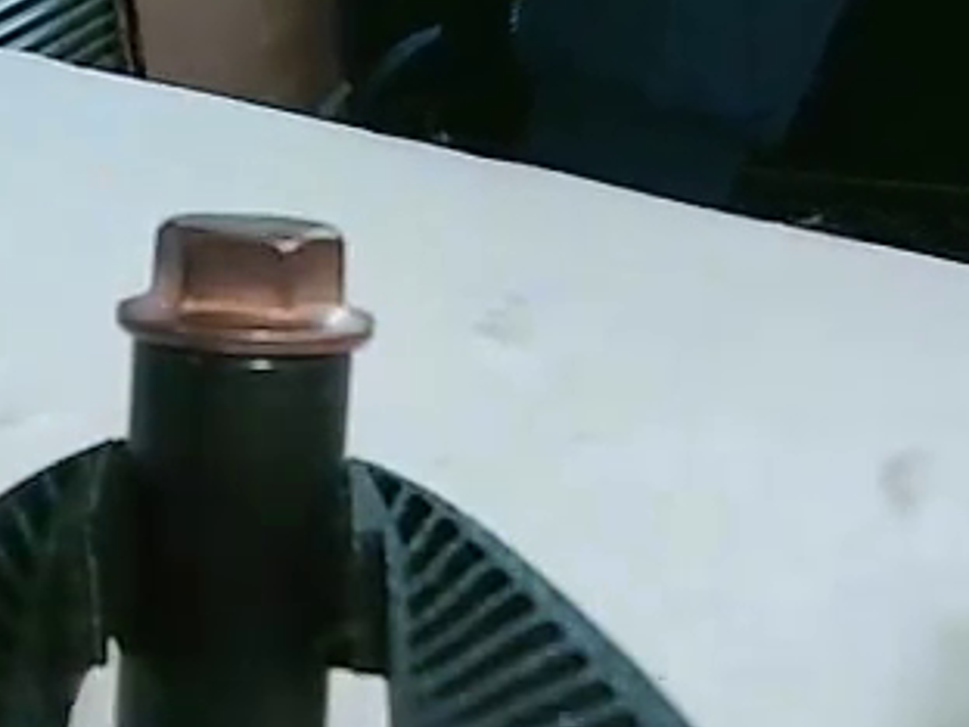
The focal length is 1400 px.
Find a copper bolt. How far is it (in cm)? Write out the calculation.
Pixel: (243, 287)
Edges: (243, 351), (252, 218)
Apparent size = sqrt((252 - 243)**2 + (351 - 218)**2) = 133 px
Real size ~ 1.2 cm
Distance from the camera = focal length * real size / apparent size = 1400 * 1.2 / 133 = 12.6 cm
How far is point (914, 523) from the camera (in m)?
0.327
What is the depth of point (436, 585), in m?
0.109
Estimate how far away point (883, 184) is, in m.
0.642
